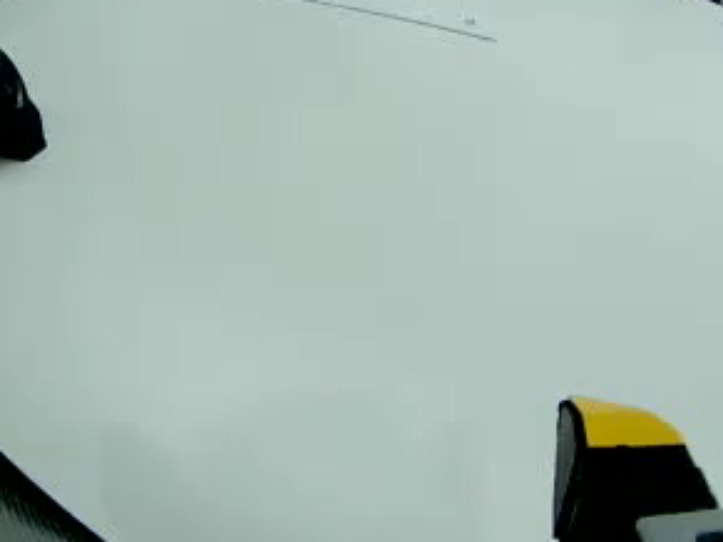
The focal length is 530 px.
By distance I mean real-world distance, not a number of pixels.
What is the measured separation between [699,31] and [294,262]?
2.738ft

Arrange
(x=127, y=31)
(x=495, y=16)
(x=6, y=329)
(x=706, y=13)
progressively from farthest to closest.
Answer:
(x=706, y=13)
(x=495, y=16)
(x=127, y=31)
(x=6, y=329)

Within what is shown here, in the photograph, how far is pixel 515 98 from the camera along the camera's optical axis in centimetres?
46.9

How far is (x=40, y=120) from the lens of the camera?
352 millimetres

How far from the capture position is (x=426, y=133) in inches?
16.44

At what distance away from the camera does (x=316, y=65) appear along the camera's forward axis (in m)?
0.480

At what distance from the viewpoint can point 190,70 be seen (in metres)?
0.459

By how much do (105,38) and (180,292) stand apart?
387 millimetres

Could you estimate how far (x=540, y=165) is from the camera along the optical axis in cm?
40.2

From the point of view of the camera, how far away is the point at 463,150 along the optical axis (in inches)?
15.97

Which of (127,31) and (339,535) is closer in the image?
(339,535)

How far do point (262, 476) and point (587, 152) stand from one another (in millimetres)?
360

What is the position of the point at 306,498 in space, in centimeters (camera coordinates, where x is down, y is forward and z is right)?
(10.4, 22.3, -2.0)

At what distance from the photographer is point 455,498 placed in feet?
0.751

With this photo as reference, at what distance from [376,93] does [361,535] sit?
36.6 cm

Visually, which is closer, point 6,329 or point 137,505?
point 137,505

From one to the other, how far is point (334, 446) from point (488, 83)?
383 millimetres

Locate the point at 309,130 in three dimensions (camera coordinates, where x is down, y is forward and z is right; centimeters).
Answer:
(-11.1, 40.4, -4.0)

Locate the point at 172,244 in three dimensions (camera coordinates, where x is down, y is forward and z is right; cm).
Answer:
(-1.4, 31.3, -11.7)

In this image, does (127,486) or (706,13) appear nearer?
(127,486)

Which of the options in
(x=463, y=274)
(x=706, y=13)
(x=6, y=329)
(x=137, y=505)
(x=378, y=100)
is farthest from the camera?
(x=706, y=13)

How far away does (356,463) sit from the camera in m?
0.237
